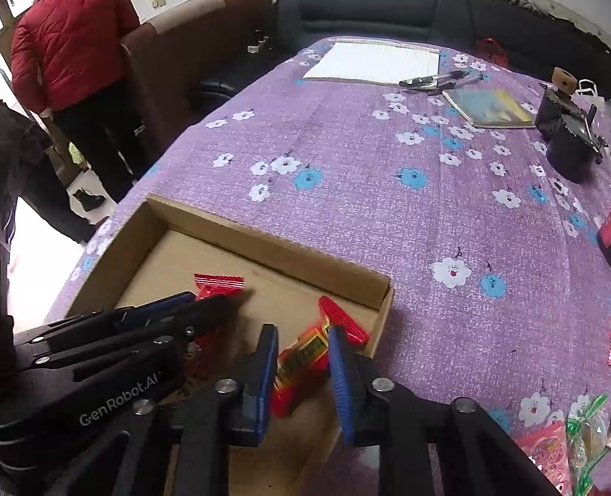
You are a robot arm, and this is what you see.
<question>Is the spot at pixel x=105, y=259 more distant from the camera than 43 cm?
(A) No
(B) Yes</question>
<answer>A</answer>
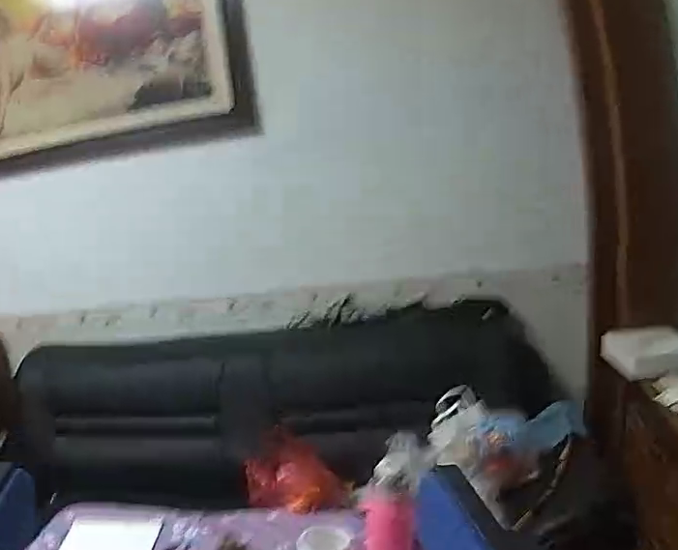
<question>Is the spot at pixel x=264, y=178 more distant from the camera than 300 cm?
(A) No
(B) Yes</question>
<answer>A</answer>
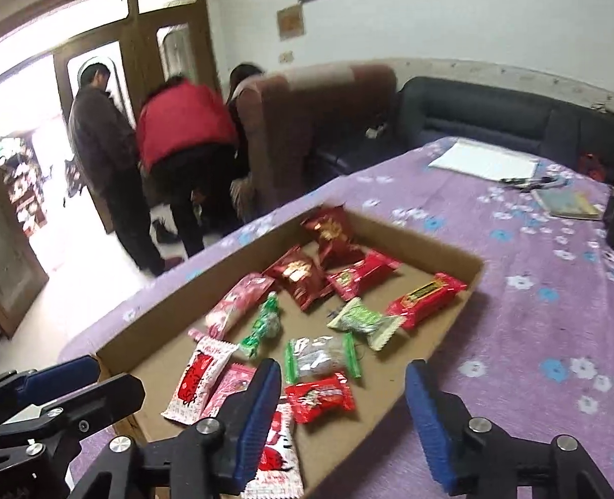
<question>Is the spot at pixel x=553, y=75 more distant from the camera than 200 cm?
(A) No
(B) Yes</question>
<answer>A</answer>
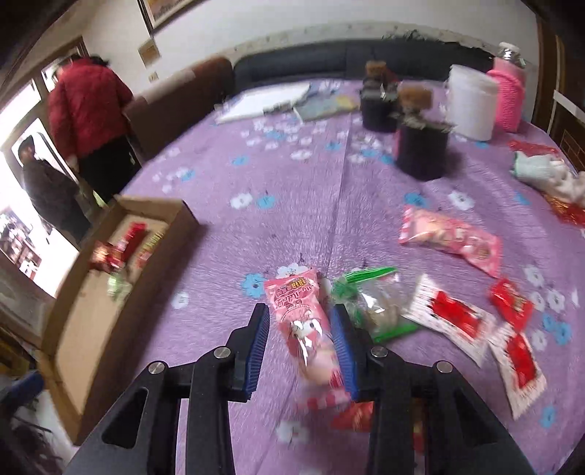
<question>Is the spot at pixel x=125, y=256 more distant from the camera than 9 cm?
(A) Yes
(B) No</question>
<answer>A</answer>
